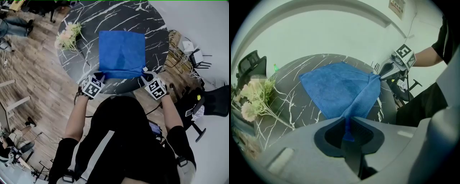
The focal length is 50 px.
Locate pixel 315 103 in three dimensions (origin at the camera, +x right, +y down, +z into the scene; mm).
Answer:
(-90, 35, 143)

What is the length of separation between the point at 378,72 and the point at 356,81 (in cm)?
13.5

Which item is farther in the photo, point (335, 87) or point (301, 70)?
point (301, 70)

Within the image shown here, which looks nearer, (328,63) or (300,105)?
(300,105)

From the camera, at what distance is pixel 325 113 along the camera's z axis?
129 mm

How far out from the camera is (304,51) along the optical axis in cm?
59.4

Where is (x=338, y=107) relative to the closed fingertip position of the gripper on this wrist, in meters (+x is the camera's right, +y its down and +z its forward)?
(-0.029, -0.008, 0.036)

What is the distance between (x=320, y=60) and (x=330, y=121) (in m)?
0.43

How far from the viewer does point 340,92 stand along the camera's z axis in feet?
0.59

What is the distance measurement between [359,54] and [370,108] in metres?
1.07

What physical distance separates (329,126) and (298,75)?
29.4cm

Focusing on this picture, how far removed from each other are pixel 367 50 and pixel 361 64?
0.80 m

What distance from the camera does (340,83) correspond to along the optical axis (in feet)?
0.68

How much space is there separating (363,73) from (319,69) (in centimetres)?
24.4

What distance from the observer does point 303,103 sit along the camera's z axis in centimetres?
13.5

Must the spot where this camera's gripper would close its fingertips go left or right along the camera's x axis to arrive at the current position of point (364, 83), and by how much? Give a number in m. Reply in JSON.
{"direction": "right", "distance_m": 0.069}

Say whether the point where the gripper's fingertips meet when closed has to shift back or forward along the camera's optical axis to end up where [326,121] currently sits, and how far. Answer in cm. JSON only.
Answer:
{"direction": "back", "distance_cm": 2.5}

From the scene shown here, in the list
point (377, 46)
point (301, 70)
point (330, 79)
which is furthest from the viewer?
point (377, 46)

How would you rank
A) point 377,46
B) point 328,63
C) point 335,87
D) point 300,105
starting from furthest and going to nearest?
point 377,46 → point 328,63 → point 335,87 → point 300,105

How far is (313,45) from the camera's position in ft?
1.91

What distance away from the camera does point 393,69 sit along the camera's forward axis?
0.19 meters

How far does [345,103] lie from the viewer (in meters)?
0.16

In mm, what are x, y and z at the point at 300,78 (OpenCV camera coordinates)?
(-206, -56, 199)

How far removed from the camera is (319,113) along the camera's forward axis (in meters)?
0.13

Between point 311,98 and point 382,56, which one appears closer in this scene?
point 311,98

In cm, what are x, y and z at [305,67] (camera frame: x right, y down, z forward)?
(-25.5, -14.5, 27.1)

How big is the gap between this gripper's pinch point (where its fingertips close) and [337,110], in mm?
43
